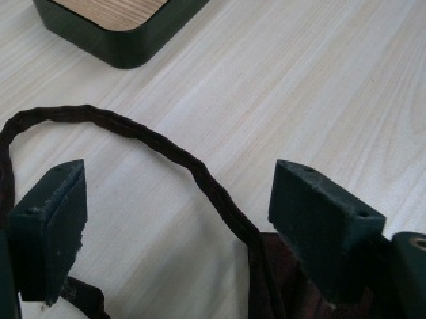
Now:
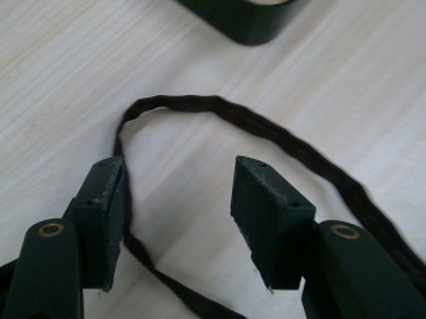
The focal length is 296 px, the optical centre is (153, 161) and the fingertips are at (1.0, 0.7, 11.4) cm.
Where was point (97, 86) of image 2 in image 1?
out of view
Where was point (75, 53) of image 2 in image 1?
out of view
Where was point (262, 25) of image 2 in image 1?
[130, 49]
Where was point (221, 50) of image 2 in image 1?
[103, 74]
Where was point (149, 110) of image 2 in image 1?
[37, 124]
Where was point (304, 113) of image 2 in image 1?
[170, 116]
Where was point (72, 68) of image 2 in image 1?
out of view
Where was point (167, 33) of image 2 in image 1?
[59, 64]
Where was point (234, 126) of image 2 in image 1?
[108, 131]
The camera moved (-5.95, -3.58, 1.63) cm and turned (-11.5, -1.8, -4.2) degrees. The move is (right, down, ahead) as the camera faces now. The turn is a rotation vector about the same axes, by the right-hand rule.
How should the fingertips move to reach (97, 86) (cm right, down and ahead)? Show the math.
Same point in image 1: out of view, so can't triangulate
Depth by eye: about 16.1 cm
Right of the camera = (x - centre x) * depth / focal length = (97 - 153) * 16.1 / 296 = -3.0 cm
Down from the camera = (y - centre y) * depth / focal length = (86 - 161) * 16.1 / 296 = -4.1 cm
Offset = (right, down, depth) - fingertips = (-3.0, -4.1, 16.1) - (1.0, 0.7, 11.4) = (-4.0, -4.8, 4.7) cm
Is that point where the fingertips would close? no
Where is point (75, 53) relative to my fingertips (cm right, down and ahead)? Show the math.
Same point in image 1: out of view, so can't triangulate
Depth by eye: about 16.7 cm
Right of the camera = (x - centre x) * depth / focal length = (75 - 153) * 16.7 / 296 = -4.4 cm
Down from the camera = (y - centre y) * depth / focal length = (53 - 161) * 16.7 / 296 = -6.1 cm
Offset = (right, down, depth) - fingertips = (-4.4, -6.1, 16.7) - (1.0, 0.7, 11.4) = (-5.4, -6.8, 5.3) cm
Is that point where the fingertips would close? no
